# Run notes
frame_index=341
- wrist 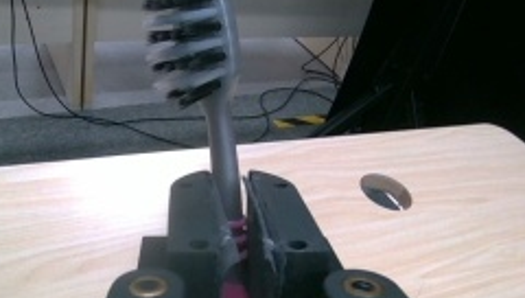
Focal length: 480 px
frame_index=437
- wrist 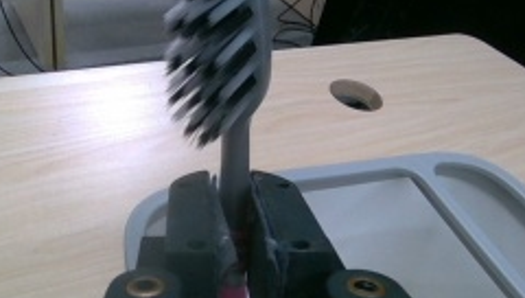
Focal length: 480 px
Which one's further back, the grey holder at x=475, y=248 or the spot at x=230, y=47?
The grey holder at x=475, y=248 is more distant.

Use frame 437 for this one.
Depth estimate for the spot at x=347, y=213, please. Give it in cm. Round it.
Depth: 19 cm.

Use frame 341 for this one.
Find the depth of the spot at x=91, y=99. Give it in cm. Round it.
149 cm from the camera.

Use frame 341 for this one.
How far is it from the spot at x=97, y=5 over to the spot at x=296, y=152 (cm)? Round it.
106 cm or so.

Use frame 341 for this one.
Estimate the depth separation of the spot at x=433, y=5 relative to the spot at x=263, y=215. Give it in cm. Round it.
Estimated 128 cm.

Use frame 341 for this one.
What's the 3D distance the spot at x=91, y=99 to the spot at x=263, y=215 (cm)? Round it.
About 152 cm.

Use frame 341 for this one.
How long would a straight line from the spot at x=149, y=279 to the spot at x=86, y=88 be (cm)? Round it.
It comes to 150 cm.

